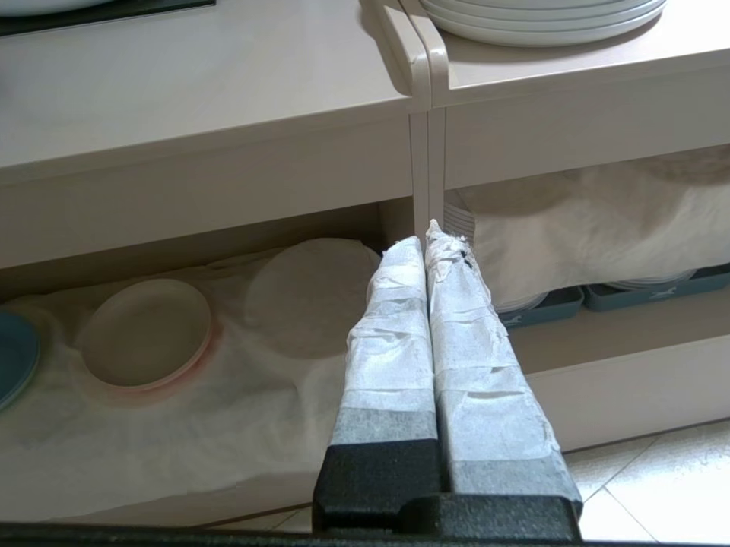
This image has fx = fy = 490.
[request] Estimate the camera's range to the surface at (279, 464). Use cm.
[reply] Somewhere near 75 cm.
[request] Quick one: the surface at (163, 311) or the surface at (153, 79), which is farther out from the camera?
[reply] I'd go with the surface at (163, 311).
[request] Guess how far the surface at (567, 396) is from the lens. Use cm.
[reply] The surface at (567, 396) sits about 80 cm away.
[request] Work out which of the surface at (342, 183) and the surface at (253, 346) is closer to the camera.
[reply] The surface at (342, 183) is closest.
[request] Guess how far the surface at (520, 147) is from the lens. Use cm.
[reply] 42 cm.
